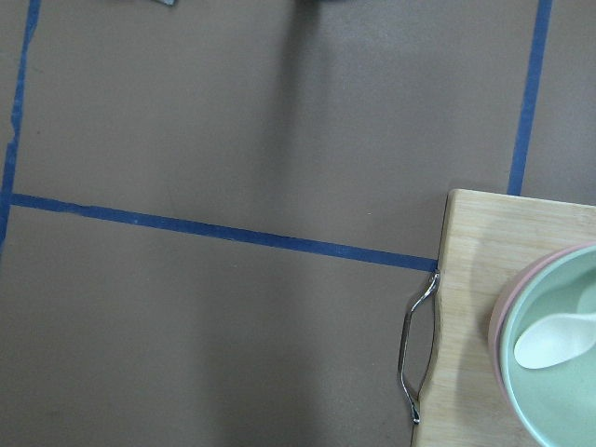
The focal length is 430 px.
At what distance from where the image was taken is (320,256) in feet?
1.10

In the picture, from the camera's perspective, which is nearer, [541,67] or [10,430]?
[541,67]

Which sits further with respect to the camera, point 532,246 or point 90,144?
point 90,144

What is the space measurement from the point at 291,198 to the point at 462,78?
0.16 meters

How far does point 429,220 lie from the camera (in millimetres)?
330

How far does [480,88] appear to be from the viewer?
328 mm

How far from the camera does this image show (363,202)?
0.33m

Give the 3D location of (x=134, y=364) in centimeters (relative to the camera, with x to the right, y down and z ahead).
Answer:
(-13.2, 11.5, 34.6)

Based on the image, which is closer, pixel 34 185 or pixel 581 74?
pixel 581 74

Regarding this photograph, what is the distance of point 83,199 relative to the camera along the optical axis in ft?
1.15

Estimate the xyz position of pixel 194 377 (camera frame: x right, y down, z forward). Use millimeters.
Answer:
(-84, 124, 343)

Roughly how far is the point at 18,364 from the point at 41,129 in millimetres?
194

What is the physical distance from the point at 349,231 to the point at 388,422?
15.1cm

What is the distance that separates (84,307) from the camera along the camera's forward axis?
0.35 meters

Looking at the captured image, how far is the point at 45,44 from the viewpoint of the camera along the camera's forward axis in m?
0.35

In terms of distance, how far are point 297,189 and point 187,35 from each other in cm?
15.1

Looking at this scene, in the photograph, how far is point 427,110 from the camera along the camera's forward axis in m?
0.33

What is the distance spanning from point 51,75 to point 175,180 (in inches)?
5.30

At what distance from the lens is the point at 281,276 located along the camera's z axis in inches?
13.33

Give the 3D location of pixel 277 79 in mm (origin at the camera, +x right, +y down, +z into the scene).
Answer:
(-17, -112, 338)

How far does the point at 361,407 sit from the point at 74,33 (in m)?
0.38
